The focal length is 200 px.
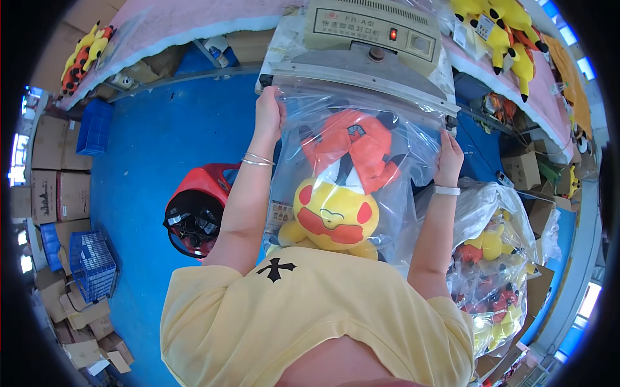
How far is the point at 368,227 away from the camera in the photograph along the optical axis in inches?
13.82

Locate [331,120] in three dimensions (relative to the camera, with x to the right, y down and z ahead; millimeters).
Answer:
(34, -120, 323)

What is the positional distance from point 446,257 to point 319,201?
28.8 centimetres

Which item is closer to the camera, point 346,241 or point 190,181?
point 346,241

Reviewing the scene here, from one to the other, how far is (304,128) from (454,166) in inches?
12.10

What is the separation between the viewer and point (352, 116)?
0.980 ft

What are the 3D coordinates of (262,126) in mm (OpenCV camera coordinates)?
(-87, -114, 329)

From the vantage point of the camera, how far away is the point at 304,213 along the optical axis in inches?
13.85

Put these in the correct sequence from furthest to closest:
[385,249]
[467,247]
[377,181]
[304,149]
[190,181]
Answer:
[467,247] → [190,181] → [385,249] → [304,149] → [377,181]

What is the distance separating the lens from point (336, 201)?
0.326 metres

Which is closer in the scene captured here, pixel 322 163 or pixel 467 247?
pixel 322 163

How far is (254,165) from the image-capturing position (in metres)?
0.342

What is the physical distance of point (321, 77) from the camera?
334 mm

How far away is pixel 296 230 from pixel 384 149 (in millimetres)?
237

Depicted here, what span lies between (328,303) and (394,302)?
0.085 m

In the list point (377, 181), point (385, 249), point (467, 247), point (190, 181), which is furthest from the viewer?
point (467, 247)

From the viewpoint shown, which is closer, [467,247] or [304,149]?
[304,149]

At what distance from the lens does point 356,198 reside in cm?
32.6

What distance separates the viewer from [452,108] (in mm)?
307

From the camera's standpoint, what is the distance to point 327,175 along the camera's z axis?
1.075ft

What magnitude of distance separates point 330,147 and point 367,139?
0.061m

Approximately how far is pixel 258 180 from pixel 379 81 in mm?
289

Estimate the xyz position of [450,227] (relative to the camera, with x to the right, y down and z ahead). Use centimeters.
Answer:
(28.1, 7.4, 32.7)
